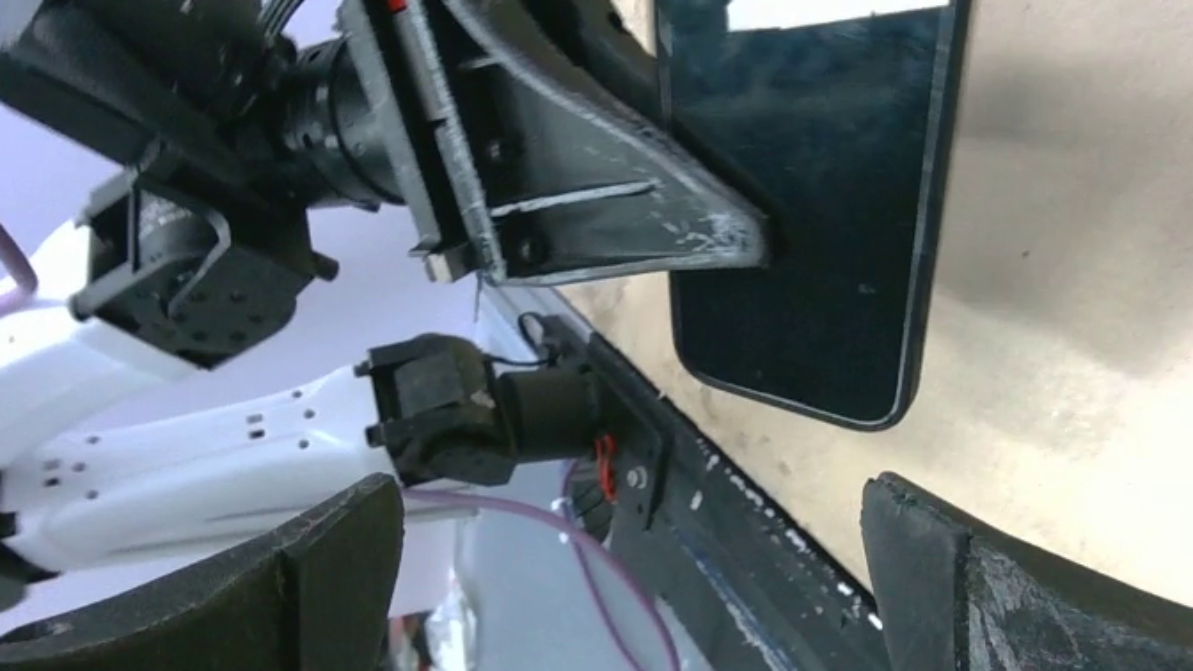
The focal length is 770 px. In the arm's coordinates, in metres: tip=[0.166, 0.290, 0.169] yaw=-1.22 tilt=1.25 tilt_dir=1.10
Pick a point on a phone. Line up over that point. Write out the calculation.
Phone: pixel (806, 55)
Where the gripper would land: (1131, 432)
Offset right in the picture ≈ -0.016 m
Offset up in the picture ≈ 0.091 m
Picture right, in the arm's axes = (cos(yaw), sin(yaw)) = (cos(-1.22), sin(-1.22)) = (0.344, -0.939)
Picture up, in the arm's axes = (-sin(yaw), cos(yaw)) = (0.939, 0.344)
Move = offset right × picture right + offset up × picture up = -0.016 × (0.344, -0.939) + 0.091 × (0.939, 0.344) = (0.080, 0.046) m
Target = tip + move = (0.166, 0.290) + (0.080, 0.046) = (0.246, 0.336) m
Distance to move = √(0.080² + 0.046²) = 0.092 m
Lined up before the move (within 0.02 m)? 0.092 ≥ 0.02, so no
